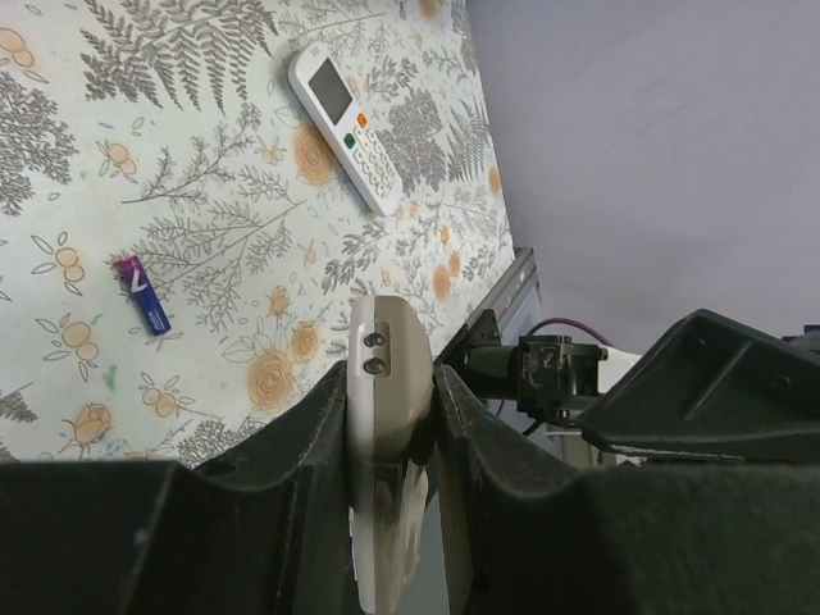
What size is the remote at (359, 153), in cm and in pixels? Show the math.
Physical size: about 14.2 cm
Edges: (300, 51), (393, 211)
Size in the image = sqrt((393 - 300)^2 + (211 - 51)^2) = 185 px
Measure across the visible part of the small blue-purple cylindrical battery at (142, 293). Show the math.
Physical size: about 4.2 cm
Edges: (125, 259), (163, 334)
Size in the image = sqrt((163 - 125)^2 + (334 - 259)^2) = 84 px
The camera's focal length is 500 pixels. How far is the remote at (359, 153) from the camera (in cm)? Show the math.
Depth = focal length * physical size / size in the image = 500 * 14.2 / 185 = 38.4 cm
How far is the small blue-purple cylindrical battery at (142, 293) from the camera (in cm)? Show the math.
Depth = focal length * physical size / size in the image = 500 * 4.2 / 84 = 25.0 cm
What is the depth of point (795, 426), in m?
0.16
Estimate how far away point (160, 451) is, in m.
0.27
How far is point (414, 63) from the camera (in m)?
0.51
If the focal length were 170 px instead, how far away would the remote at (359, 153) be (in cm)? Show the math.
Depth = focal length * physical size / size in the image = 170 * 14.2 / 185 = 13.0 cm
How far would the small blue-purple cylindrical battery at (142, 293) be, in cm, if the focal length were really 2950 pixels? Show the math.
Depth = focal length * physical size / size in the image = 2950 * 4.2 / 84 = 147.5 cm
